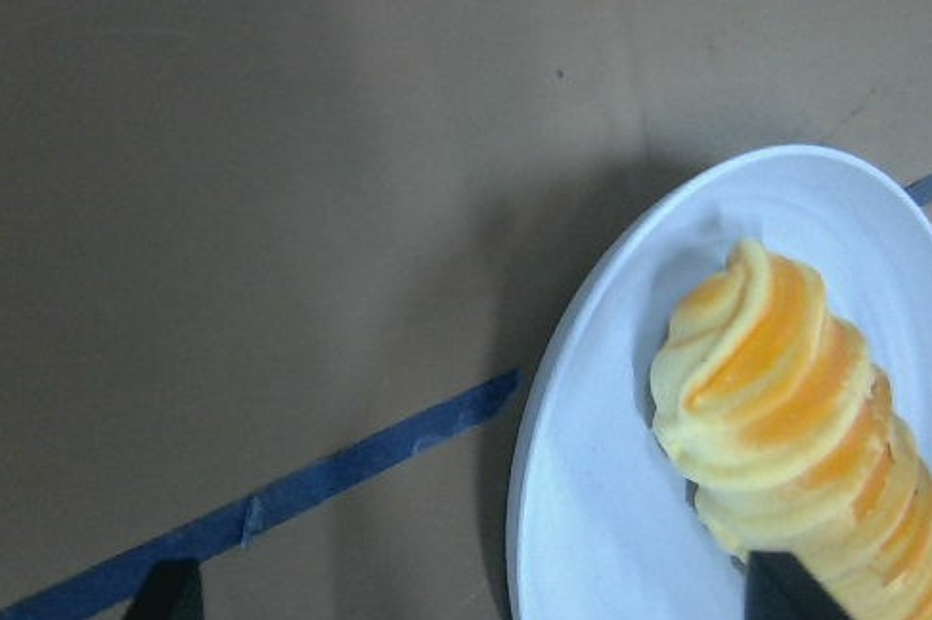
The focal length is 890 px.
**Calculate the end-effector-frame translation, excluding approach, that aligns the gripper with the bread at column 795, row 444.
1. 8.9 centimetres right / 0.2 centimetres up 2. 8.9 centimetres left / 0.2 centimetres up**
1

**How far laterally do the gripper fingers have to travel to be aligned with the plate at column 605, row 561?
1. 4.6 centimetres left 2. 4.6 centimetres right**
2

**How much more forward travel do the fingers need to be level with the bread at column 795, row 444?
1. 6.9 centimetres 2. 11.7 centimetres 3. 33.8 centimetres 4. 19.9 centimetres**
1

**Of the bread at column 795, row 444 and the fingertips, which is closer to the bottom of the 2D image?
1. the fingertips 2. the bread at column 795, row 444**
1

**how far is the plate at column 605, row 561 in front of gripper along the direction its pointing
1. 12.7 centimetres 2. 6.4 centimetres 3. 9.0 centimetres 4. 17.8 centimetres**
3

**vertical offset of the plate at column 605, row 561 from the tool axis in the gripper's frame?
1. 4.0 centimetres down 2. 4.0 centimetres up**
1

